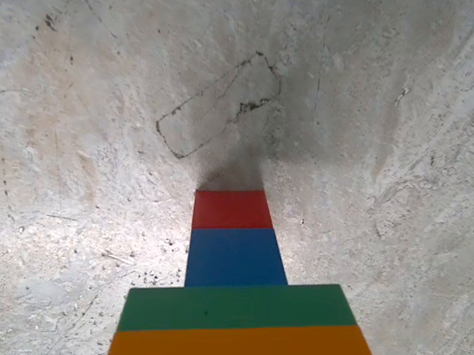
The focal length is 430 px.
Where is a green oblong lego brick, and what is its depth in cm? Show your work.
Position in the image: (198, 308)
Endpoints: (123, 309), (348, 304)
Apparent size = sqrt((348 - 123)**2 + (309 - 304)**2) = 225 px
Real size ~ 6.1 cm
Distance = focal length * real size / apparent size = 430 * 6.1 / 225 = 11.7 cm
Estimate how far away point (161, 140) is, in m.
0.18
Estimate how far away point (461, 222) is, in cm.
21.1
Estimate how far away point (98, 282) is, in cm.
21.2
